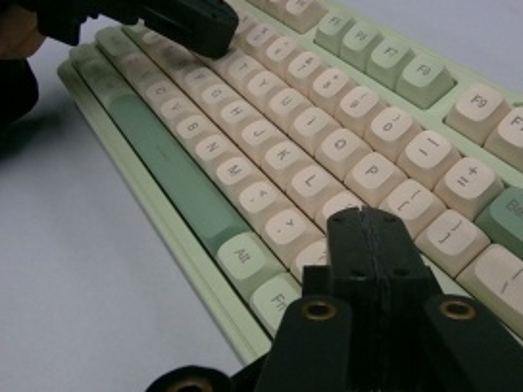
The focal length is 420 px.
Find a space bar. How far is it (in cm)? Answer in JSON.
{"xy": [216, 221], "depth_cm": 15.7}
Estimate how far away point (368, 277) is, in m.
0.079
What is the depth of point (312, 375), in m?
0.056
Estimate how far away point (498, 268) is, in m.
0.122
